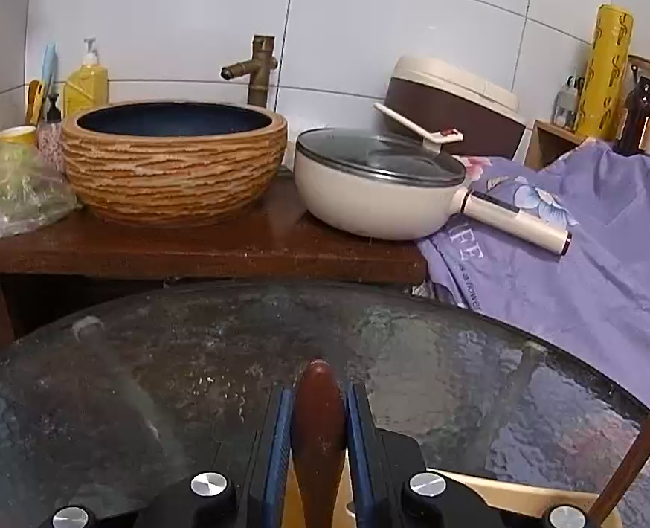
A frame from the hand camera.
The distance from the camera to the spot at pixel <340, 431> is 110 mm.
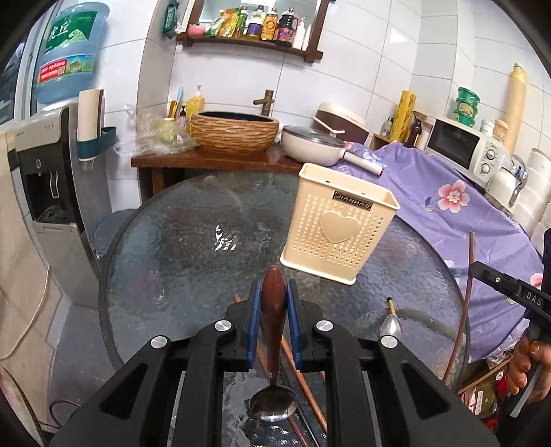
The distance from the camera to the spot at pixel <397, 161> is 967 mm.
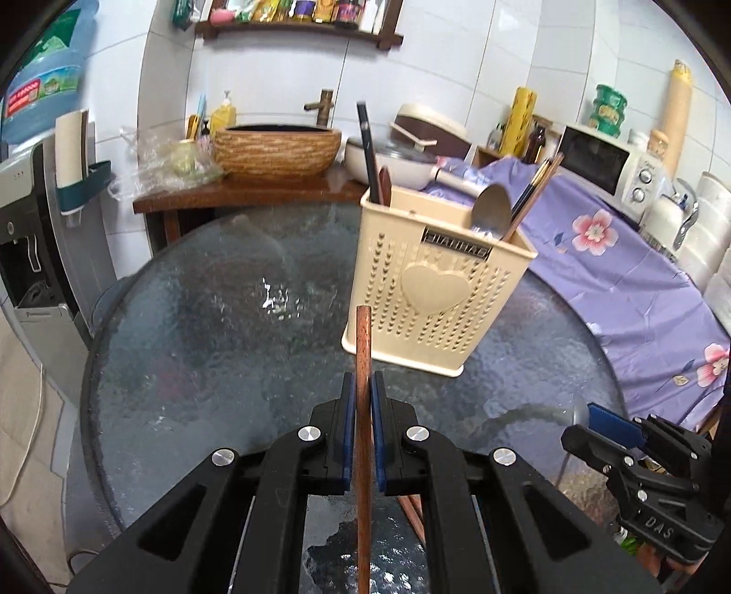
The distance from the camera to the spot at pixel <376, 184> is 213 mm.
